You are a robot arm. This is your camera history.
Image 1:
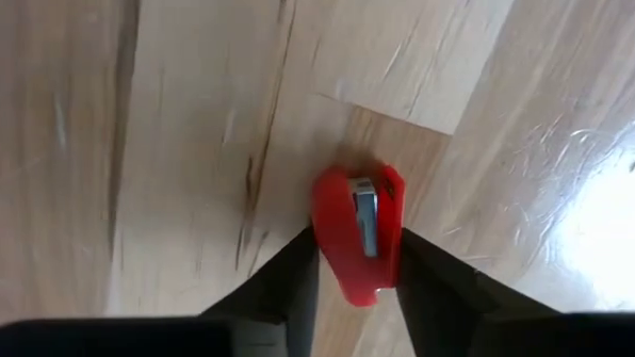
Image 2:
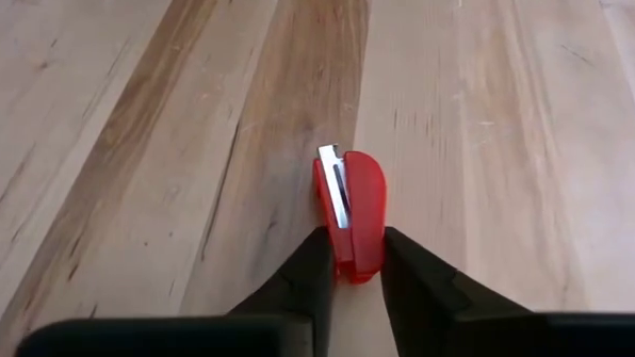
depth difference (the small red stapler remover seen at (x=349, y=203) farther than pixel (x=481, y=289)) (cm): 3.9
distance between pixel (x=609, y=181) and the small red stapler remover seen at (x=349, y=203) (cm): 11.8
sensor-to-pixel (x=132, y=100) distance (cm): 12.7
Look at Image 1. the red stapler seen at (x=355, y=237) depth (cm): 9.2
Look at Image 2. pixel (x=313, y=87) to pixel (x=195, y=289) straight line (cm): 8.7
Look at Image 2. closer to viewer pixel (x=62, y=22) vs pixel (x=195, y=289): pixel (x=195, y=289)
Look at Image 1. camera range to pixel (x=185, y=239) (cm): 10.6
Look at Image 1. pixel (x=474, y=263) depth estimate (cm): 11.9
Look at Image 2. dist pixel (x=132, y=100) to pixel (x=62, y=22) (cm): 4.9
